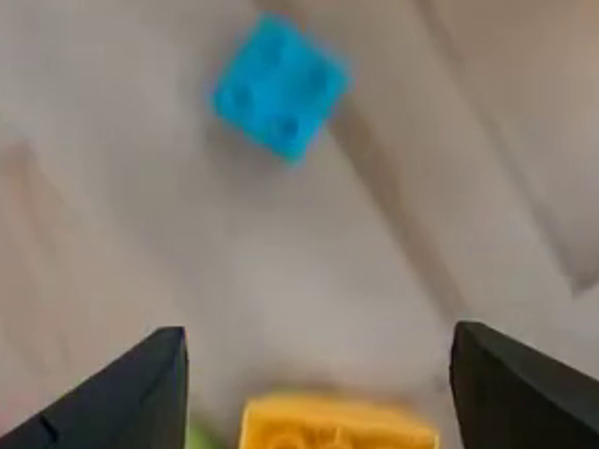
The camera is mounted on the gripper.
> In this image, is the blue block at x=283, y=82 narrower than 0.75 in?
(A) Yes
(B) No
B
